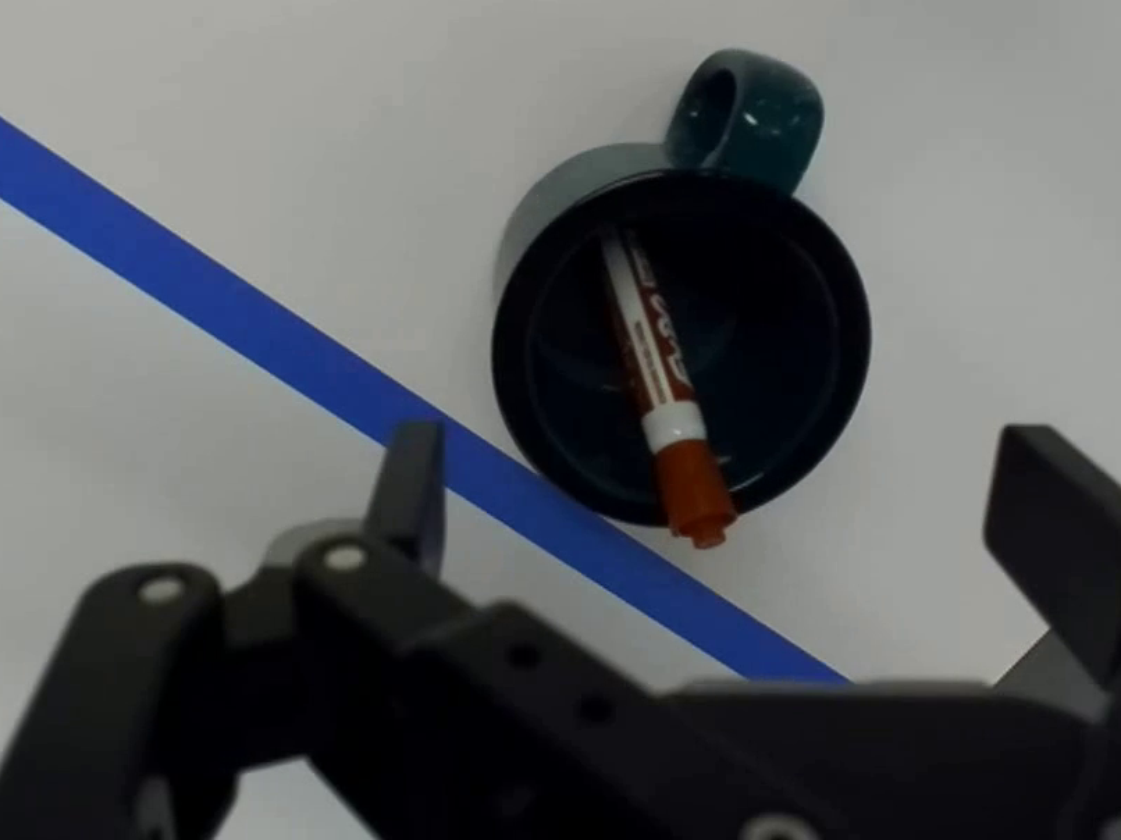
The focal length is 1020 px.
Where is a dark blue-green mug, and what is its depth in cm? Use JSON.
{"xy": [758, 274], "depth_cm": 31.4}
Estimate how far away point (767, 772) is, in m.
0.076
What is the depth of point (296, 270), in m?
0.349
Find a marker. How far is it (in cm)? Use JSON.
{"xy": [690, 483], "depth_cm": 27.6}
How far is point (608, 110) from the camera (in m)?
0.337
